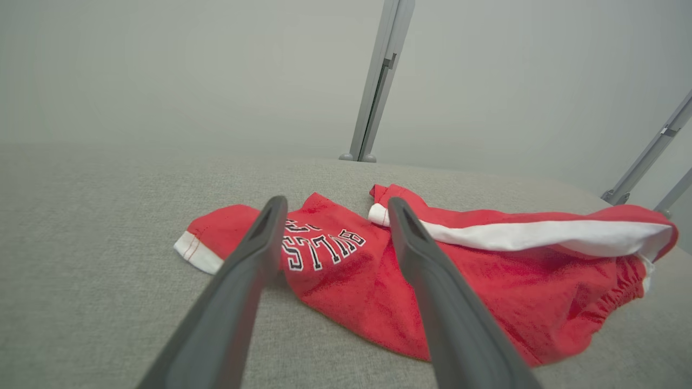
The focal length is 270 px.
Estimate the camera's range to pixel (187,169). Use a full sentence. In camera coordinates, pixel (187,169) has a depth of 30.1 cm.
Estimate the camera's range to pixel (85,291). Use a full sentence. In camera coordinates, pixel (85,291) has a depth of 16.1 cm.
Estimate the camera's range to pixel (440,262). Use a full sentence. In camera coordinates, pixel (440,262) has a depth of 7.3 cm.
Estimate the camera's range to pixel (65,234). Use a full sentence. In camera coordinates, pixel (65,234) has a depth of 19.2 cm.
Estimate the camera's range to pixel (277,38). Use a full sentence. In camera coordinates, pixel (277,38) has a depth of 53.2 cm.
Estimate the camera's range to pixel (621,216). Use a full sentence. In camera coordinates, pixel (621,216) has a depth of 18.9 cm.
